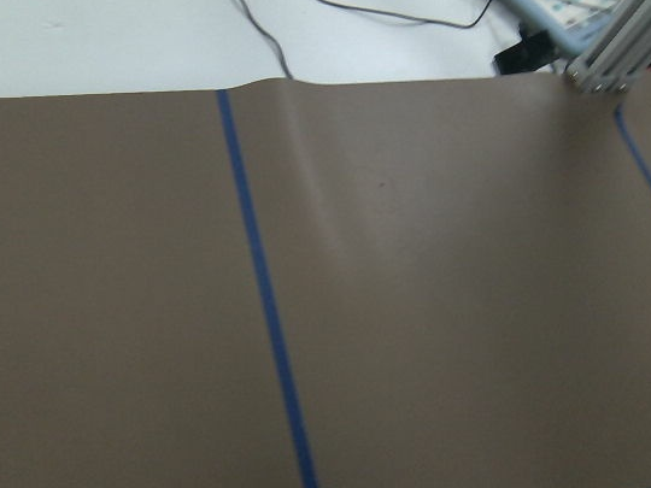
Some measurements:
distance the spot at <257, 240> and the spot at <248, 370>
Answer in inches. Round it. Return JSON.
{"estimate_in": 4}

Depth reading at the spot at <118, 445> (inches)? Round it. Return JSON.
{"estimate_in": 14}

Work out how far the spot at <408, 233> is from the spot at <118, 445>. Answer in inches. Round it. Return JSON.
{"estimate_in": 11}

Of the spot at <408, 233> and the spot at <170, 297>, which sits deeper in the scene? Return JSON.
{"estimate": "spot at <408, 233>"}

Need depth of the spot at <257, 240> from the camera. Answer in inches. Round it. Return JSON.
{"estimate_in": 17}

